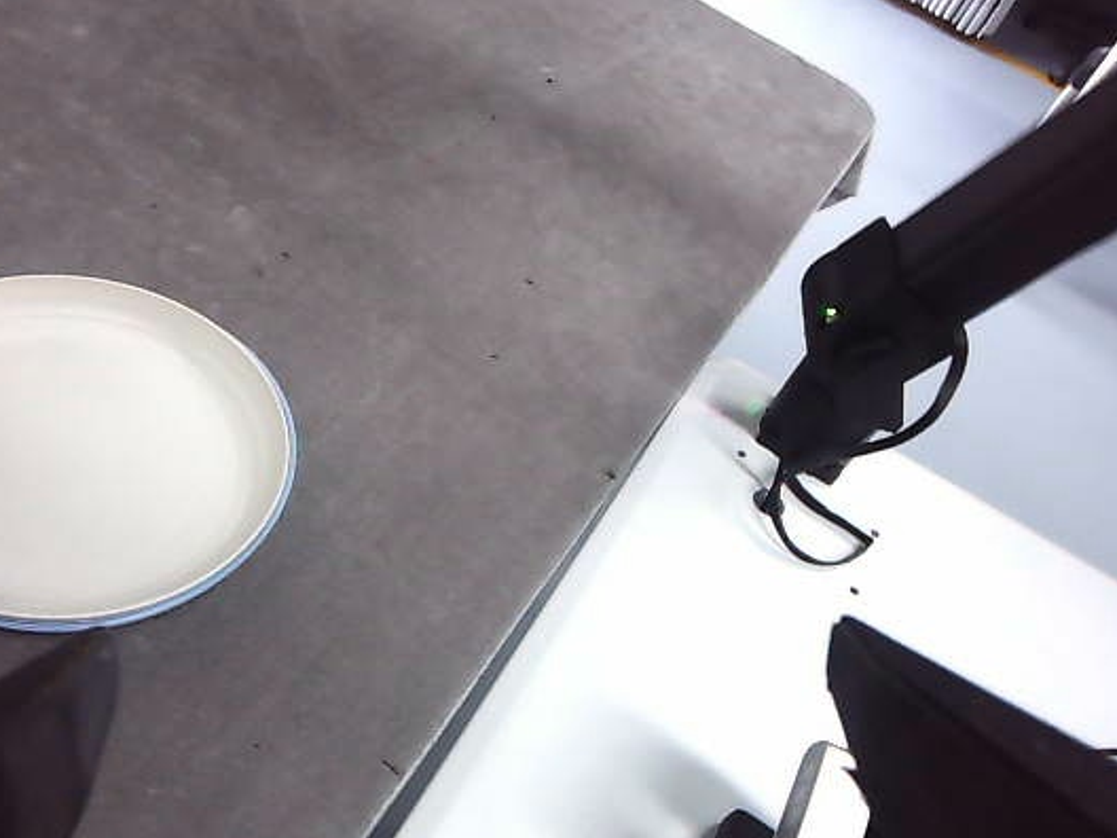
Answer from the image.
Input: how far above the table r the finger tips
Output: around 319mm
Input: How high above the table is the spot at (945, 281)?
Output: around 165mm
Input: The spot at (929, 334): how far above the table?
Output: around 139mm
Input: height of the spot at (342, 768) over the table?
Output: around 0mm
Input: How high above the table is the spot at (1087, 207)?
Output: around 228mm
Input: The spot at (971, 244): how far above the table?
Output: around 189mm
